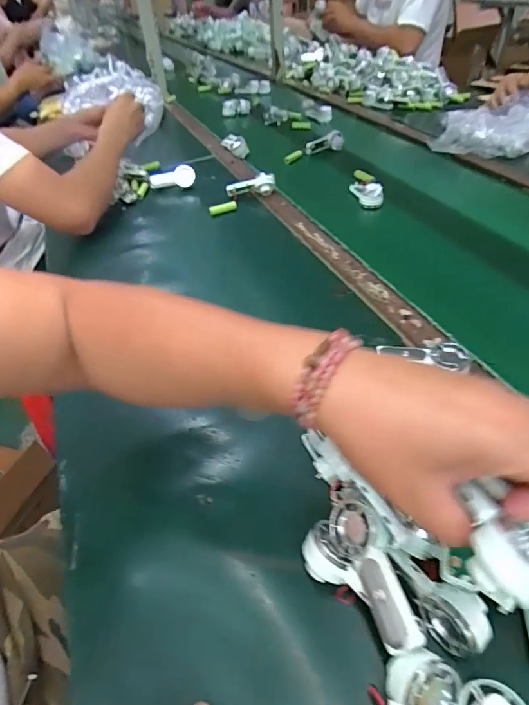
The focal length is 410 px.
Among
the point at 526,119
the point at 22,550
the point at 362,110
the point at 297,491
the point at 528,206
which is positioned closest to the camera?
the point at 297,491

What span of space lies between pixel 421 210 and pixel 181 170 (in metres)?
0.492

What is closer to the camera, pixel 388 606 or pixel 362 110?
pixel 388 606

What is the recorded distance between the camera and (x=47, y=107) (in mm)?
1466

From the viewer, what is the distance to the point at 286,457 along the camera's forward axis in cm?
38.9

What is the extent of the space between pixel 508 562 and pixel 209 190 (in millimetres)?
816

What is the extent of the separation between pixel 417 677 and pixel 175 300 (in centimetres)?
28.0

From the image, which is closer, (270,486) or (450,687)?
(450,687)

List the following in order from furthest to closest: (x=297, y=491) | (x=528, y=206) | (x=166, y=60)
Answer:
(x=166, y=60)
(x=528, y=206)
(x=297, y=491)

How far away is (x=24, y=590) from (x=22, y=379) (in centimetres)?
28.3

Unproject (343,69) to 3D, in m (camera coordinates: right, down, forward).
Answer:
(0.238, -0.853, 1.247)

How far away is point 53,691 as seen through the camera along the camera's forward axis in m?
0.386

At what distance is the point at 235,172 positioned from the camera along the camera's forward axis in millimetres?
942

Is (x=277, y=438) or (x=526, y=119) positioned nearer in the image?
(x=277, y=438)

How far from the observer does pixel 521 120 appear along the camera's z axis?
82.7 centimetres

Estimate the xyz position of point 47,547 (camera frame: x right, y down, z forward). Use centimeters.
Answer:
(-25.3, 22.8, 48.2)

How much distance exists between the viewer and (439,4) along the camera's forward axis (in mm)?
1188

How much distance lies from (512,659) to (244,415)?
10.80 inches

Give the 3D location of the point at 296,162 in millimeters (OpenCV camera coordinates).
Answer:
(72, -429, 933)

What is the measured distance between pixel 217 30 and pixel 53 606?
2.723 meters

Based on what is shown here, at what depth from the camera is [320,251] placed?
65.7cm

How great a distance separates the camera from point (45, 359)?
0.302 metres

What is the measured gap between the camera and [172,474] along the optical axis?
1.298 ft
